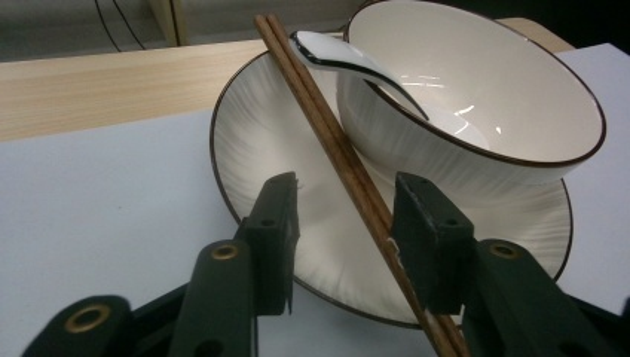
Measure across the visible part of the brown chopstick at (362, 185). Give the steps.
Physical size ≈ 1.0 cm
Edge pixels: (349, 193), (370, 181)
Apparent size = √((370 − 349)² + (193 − 181)²) = 24 px
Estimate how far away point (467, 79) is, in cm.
17.5
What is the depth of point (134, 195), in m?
0.15
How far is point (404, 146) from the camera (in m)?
0.12
